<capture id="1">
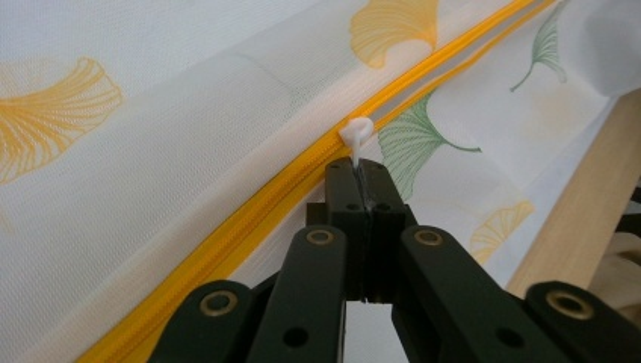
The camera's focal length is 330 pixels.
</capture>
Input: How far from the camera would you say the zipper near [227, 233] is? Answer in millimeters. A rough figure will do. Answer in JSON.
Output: {"estimate_mm": 102}
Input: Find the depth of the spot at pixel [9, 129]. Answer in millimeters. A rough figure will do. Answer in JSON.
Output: {"estimate_mm": 105}
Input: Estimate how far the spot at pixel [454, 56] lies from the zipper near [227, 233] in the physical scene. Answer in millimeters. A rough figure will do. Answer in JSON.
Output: {"estimate_mm": 157}
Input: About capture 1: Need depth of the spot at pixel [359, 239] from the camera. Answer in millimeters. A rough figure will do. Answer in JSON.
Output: {"estimate_mm": 82}
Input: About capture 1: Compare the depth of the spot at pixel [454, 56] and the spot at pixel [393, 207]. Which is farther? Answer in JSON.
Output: {"estimate": "spot at pixel [454, 56]"}
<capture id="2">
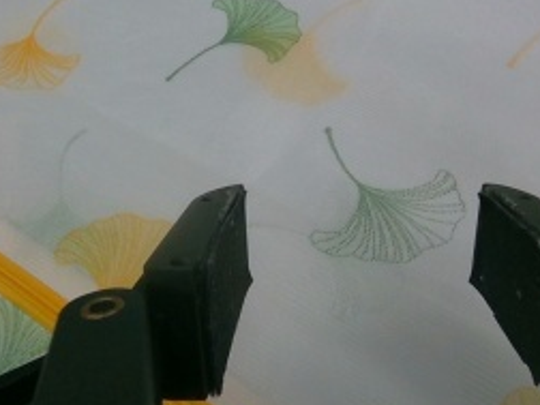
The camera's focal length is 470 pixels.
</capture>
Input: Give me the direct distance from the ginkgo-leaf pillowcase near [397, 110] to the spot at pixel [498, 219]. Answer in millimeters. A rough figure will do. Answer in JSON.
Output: {"estimate_mm": 94}
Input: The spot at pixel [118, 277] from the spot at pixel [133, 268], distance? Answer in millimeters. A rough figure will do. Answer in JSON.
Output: {"estimate_mm": 6}
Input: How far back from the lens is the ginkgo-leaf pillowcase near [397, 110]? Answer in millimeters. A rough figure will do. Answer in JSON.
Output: {"estimate_mm": 171}
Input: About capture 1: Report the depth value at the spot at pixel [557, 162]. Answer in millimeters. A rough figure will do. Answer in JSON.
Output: {"estimate_mm": 207}
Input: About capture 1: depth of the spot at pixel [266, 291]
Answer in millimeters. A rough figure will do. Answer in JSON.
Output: {"estimate_mm": 68}
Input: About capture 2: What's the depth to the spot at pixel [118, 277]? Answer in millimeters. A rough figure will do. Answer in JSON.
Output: {"estimate_mm": 167}
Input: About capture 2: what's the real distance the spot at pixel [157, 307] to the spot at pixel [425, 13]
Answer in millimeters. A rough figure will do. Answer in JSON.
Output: {"estimate_mm": 171}
